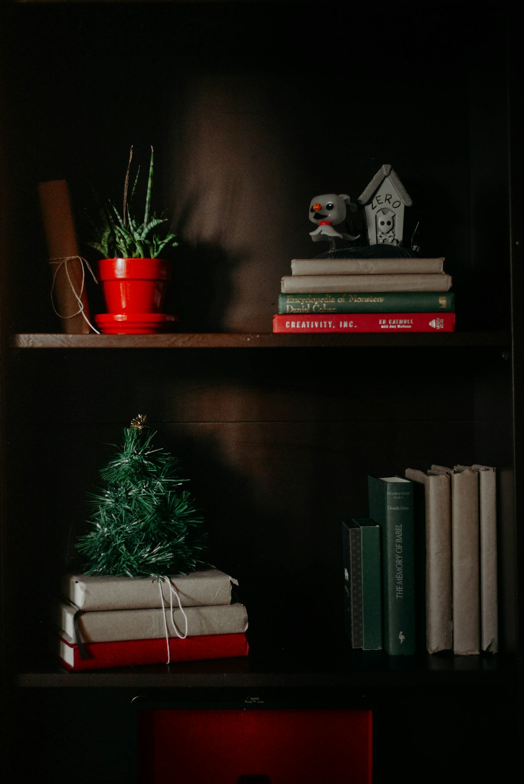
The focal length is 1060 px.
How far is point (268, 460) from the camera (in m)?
1.535
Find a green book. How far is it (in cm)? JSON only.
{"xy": [396, 559], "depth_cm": 135.6}
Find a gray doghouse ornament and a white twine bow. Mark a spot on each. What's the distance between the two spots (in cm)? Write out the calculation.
Gray doghouse ornament: at (384, 207), depth ≈ 145.2 cm
White twine bow: at (172, 614), depth ≈ 132.6 cm
Difference in the image plane ≈ 60.0 cm
Depth difference = 145.2 − 132.6 = 12.6 cm
Straight-line distance = √(difference in the image plane² + depth difference²) = √(60.0² + 12.6²) = 61.3 cm
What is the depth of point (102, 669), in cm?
130.5
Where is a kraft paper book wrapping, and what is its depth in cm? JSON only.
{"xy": [148, 623], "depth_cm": 132.0}
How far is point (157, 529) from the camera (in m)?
1.357
